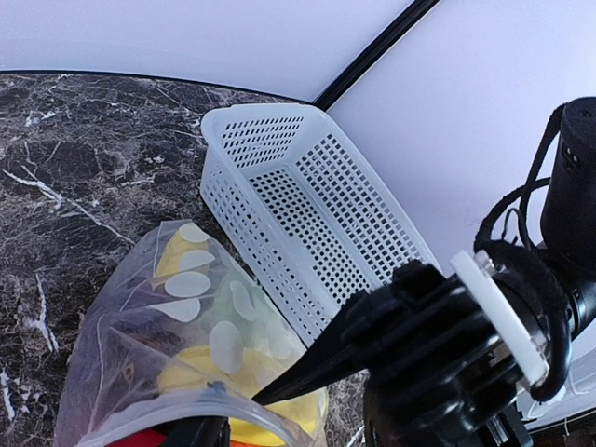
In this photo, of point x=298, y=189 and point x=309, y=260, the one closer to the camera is point x=309, y=260.
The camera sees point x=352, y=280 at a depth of nineteen inches.
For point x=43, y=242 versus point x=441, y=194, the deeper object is point x=441, y=194.
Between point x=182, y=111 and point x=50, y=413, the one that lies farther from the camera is point x=182, y=111.
